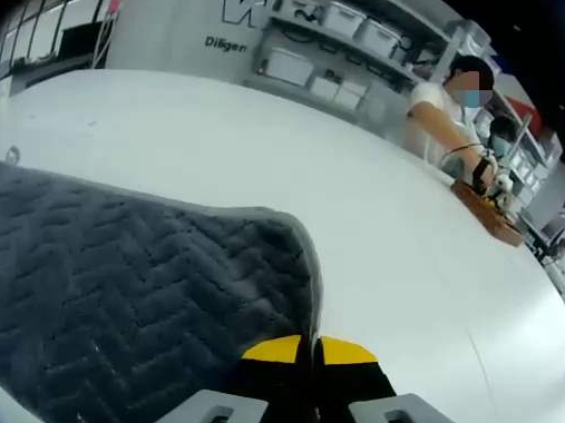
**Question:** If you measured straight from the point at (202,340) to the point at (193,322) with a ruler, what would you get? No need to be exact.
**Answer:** 0.01 meters

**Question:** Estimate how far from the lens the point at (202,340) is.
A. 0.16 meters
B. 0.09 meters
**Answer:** B. 0.09 meters

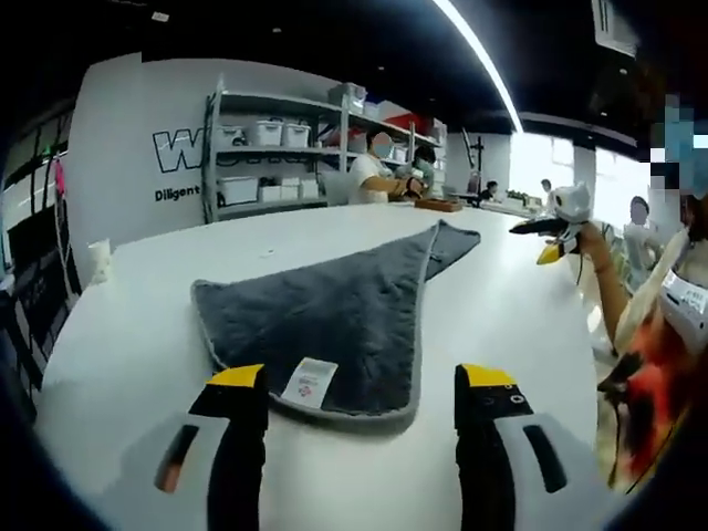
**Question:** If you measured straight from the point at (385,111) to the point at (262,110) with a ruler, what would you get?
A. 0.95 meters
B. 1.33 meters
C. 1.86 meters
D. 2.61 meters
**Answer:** D. 2.61 meters

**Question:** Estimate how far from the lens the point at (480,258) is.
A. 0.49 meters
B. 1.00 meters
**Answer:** A. 0.49 meters

